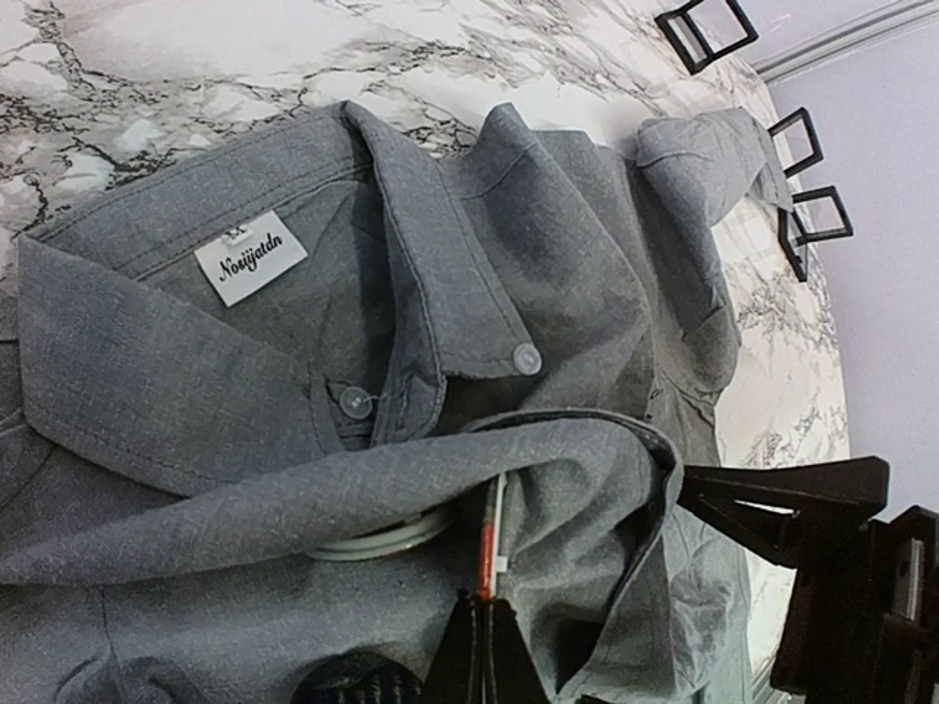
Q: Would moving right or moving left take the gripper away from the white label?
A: Right.
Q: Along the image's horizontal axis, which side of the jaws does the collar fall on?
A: Left.
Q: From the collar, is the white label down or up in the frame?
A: Up.
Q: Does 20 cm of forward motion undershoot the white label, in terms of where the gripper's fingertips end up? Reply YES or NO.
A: NO.
